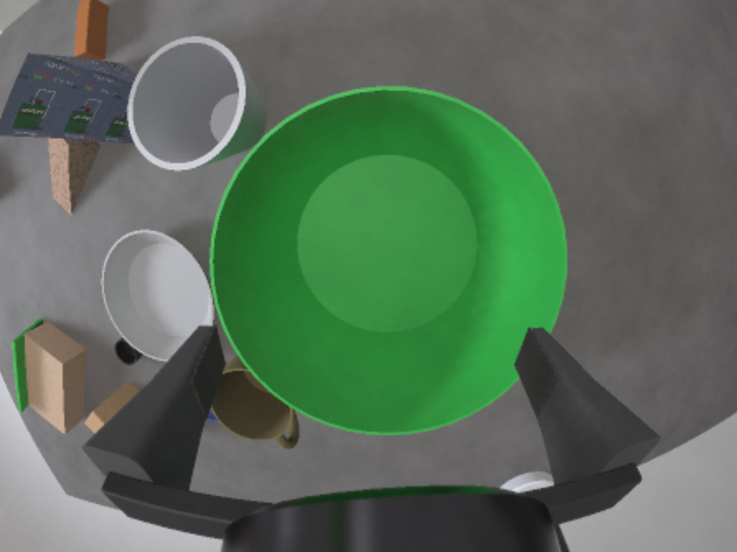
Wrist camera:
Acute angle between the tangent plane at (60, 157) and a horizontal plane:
29 degrees
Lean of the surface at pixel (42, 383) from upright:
90 degrees
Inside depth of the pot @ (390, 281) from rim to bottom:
110 millimetres
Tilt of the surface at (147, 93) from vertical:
7 degrees
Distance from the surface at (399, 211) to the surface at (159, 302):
264 millimetres
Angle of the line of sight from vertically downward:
15 degrees
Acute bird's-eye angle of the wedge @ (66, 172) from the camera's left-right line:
54 degrees
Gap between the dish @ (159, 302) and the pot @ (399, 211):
59 millimetres
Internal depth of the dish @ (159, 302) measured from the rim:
27 millimetres
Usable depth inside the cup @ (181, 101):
99 millimetres
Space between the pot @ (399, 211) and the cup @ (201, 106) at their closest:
19 millimetres
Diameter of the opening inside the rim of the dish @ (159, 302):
132 millimetres
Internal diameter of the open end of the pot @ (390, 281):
223 millimetres
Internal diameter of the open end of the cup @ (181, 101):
84 millimetres
